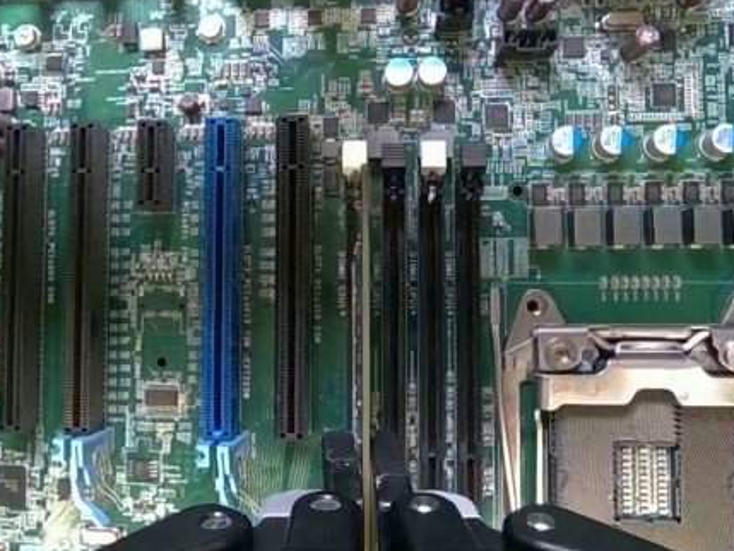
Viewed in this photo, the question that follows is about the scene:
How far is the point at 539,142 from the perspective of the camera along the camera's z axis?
7.61 inches

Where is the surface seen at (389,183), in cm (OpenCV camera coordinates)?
(0.6, -2.5, 18.4)

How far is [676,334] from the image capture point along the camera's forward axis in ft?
0.616

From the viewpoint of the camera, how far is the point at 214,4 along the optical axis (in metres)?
0.197

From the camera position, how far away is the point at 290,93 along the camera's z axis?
0.196 m

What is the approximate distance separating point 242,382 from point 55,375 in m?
0.056

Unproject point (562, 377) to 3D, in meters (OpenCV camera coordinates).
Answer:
(0.051, 0.027, 0.183)

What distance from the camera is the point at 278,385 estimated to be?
0.185 meters

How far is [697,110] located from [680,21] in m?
0.026

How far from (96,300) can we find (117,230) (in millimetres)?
22

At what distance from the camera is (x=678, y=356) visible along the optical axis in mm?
185

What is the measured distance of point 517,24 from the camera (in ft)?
0.633

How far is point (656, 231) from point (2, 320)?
7.21 inches

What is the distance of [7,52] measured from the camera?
19.7 cm

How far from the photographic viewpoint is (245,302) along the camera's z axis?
0.194 m

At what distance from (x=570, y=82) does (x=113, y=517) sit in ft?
0.595

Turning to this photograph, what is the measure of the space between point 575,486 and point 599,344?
0.127ft

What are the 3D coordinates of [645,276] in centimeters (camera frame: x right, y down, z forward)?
(7.6, 0.0, 19.1)
